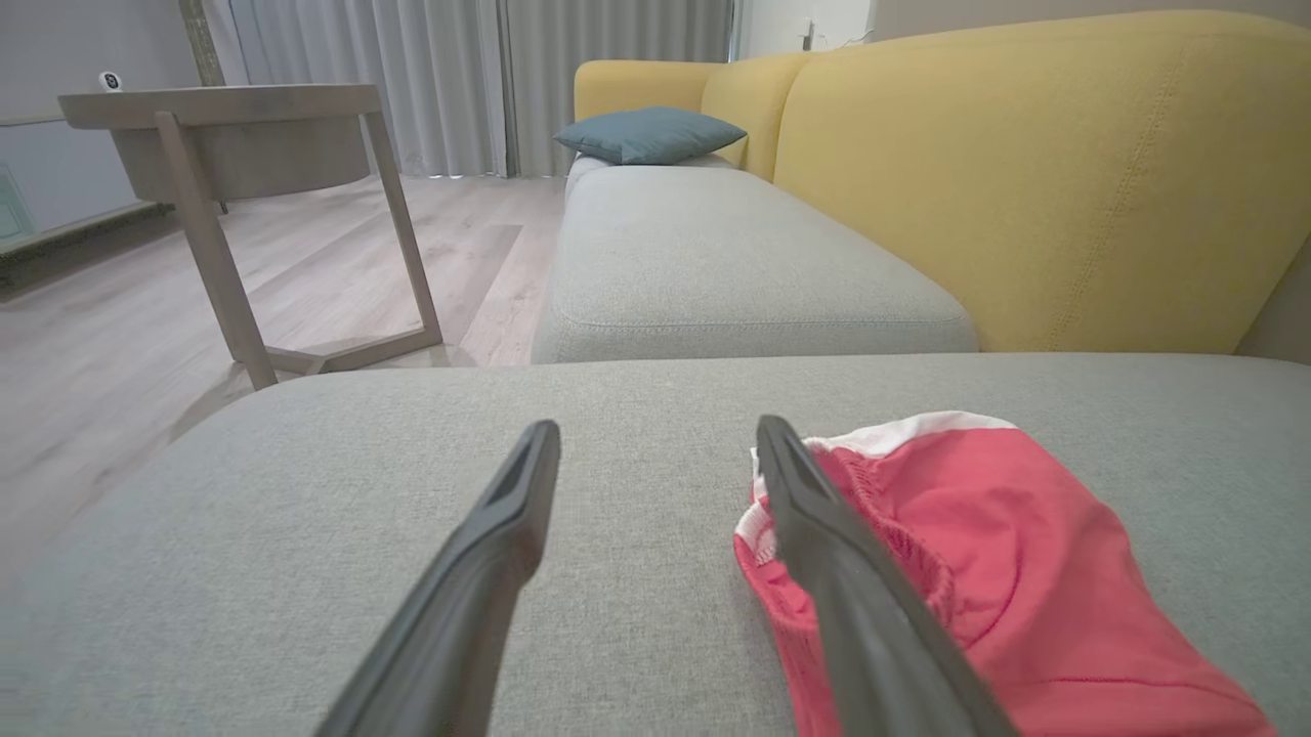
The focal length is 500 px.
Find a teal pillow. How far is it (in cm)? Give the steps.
Location: (658, 134)
Edge pixels: (555, 135), (745, 135)
Size in pixels = 745 - 555 = 190 px
Real size ≈ 64.1 cm
Distance from the camera = focal length × real size / size in pixels = 500 × 64.1 / 190 = 168.7 cm
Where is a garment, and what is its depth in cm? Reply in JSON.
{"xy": [1008, 546], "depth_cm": 18.2}
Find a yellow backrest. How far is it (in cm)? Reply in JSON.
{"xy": [1062, 157], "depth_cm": 54.2}
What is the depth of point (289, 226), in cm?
215.2
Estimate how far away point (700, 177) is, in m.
1.27
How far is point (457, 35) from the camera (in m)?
2.98
